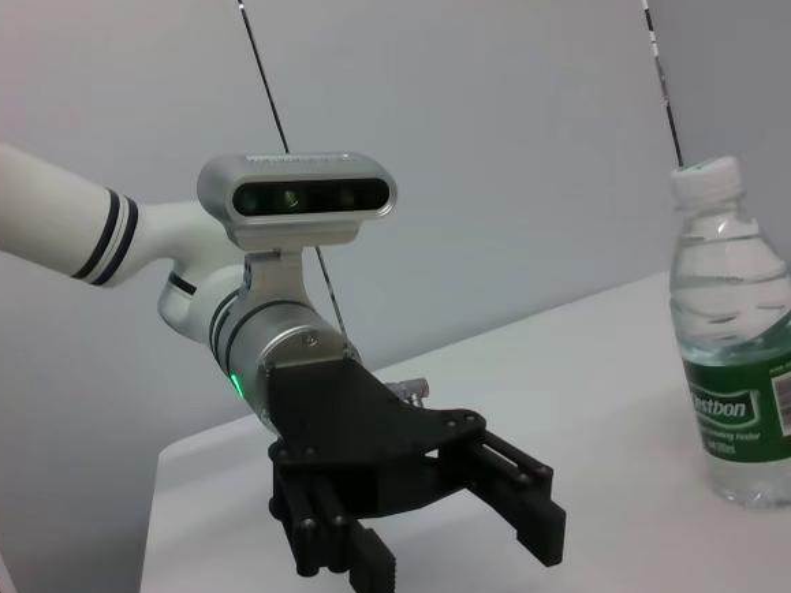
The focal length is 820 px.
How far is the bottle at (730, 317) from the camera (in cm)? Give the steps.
Physical size ~ 18.0 cm
Edges: (730, 157), (730, 500)
Size in pixels = 500 - 157 = 343 px
Depth = focal length * physical size / size in pixels = 820 * 18.0 / 343 = 43.0 cm
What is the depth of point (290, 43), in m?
0.828
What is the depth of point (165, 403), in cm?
86.5
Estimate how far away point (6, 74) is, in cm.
79.1
